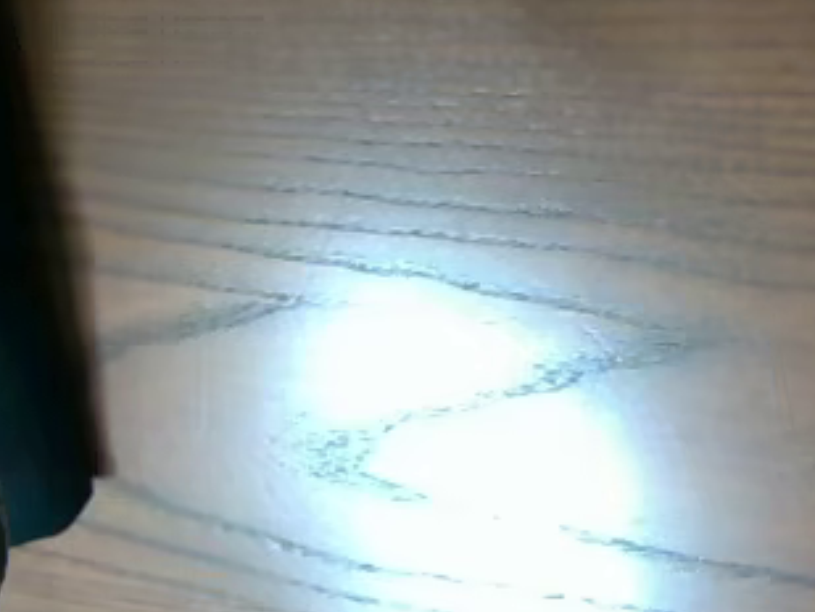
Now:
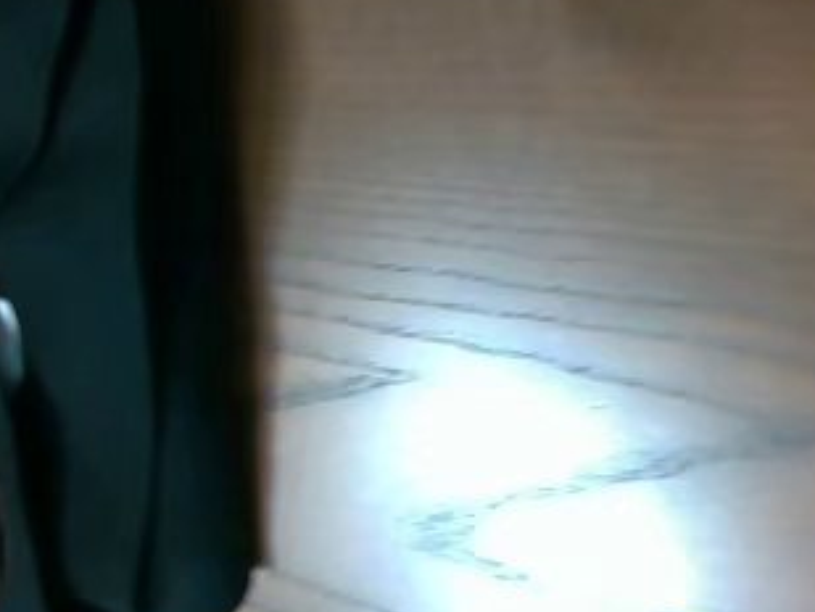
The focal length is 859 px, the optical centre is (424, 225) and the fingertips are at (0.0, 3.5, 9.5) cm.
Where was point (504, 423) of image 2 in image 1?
[397, 343]
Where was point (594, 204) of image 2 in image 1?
[480, 117]
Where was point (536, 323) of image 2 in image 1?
[425, 240]
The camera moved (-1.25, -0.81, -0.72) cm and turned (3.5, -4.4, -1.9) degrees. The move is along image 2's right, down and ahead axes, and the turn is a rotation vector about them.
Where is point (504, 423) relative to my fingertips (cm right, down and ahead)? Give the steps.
Same point in image 1: (397, 343)
Lens distortion: small
With the camera's turn undone = (397, 343) rotated by (-3.5, 4.4, 1.9) degrees = (458, 397)
Disparity in x = 458 - 504 = -46 px
Pixels from centre = 458 - 424 = 34 px
Depth = (focal length * move right - pixels from centre * move ahead) / disparity = (859 * (-1.25) - 34 * (-0.72)) / (-46) = (-1073.75 - (-24.48)) / (-46) = -1049.27 / (-46) = 22.8 cm
Right of the camera = (x - centre x) * depth / focal length = (504 - 424) * 22.8 / 859 = 2.1 cm
Down from the camera = (y - centre y) * depth / focal length = (423 - 225) * 22.8 / 859 = 5.3 cm
From the fingertips = (right, down, depth) - fingertips = (2.1, 5.3, 22.8) - (0.0, 3.5, 9.5) = (2.1, 1.8, 13.3) cm
Would the fingertips close on that exact spot? no
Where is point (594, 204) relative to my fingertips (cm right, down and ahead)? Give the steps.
Same point in image 1: (480, 117)
Lens distortion: small
With the camera's turn undone = (480, 117) rotated by (-3.5, 4.4, 1.9) degrees = (549, 172)
Disparity in x = 549 - 594 = -45 px
Pixels from centre = 549 - 424 = 125 px
Depth = (focal length * move right - pixels from centre * move ahead) / disparity = (859 * (-1.25) - 125 * (-0.72)) / (-45) = (-1073.75 - (-90)) / (-45) = -983.75 / (-45) = 21.9 cm
Right of the camera = (x - centre x) * depth / focal length = (594 - 424) * 21.9 / 859 = 4.3 cm
Down from the camera = (y - centre y) * depth / focal length = (204 - 225) * 21.9 / 859 = -0.5 cm
From the fingertips = (right, down, depth) - fingertips = (4.3, -0.5, 21.9) - (0.0, 3.5, 9.5) = (4.3, -4.0, 12.4) cm
Would the fingertips close on that exact spot? no
